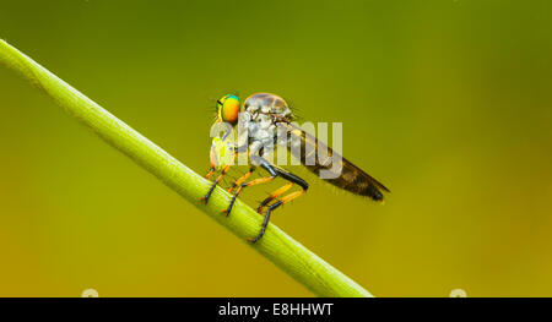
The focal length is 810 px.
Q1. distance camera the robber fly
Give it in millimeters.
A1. 67 millimeters.

